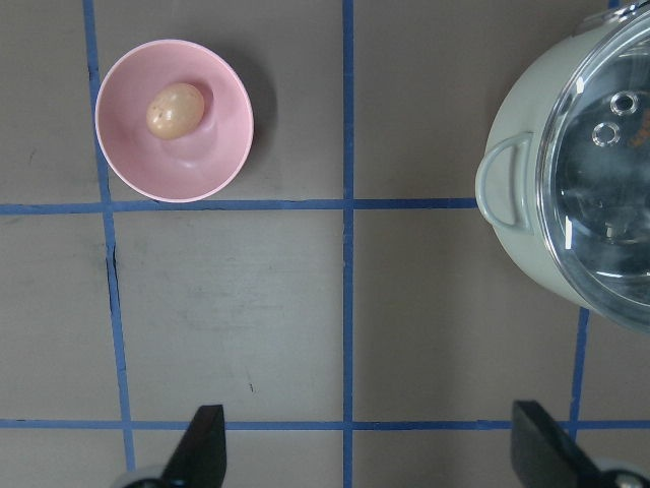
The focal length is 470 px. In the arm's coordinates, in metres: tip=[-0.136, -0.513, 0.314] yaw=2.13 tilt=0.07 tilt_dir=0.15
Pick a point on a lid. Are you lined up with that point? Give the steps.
Lid: pixel (594, 151)
Going straight down, the gripper lands at: (349, 250)
Error right in the image ≈ 0.213 m
Error up in the image ≈ 0.094 m
Image right, in the arm's axes = (cos(yaw), sin(yaw)) = (cos(2.13), sin(2.13)) = (-0.531, 0.848)
Image up, in the arm's axes = (-sin(yaw), cos(yaw)) = (-0.848, -0.531)
Move = error right × image right + error up × image up = 0.213 × (-0.531, 0.848) + 0.094 × (-0.848, -0.531) = (-0.193, 0.131) m
New position = tip + move = (-0.136, -0.513) + (-0.193, 0.131) = (-0.329, -0.382) m
Distance to move = √((-0.193)² + 0.131²) = 0.233 m
Lined up (within 0.02 m)? 0.233 ≥ 0.02, so no
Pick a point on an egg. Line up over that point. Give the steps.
Egg: pixel (175, 112)
Going straight down, the gripper lands at: (349, 250)
Error right in the image ≈ -0.158 m
Error up in the image ≈ 0.132 m
Image right, in the arm's axes = (cos(yaw), sin(yaw)) = (cos(2.13), sin(2.13)) = (-0.531, 0.848)
Image up, in the arm's axes = (-sin(yaw), cos(yaw)) = (-0.848, -0.531)
Move = error right × image right + error up × image up = -0.158 × (-0.531, 0.848) + 0.132 × (-0.848, -0.531) = (-0.028, -0.204) m
New position = tip + move = (-0.136, -0.513) + (-0.028, -0.204) = (-0.164, -0.717) m
Distance to move = √((-0.028)² + (-0.204)²) = 0.206 m
Lined up already (within 0.02 m)? 0.206 ≥ 0.02, so no
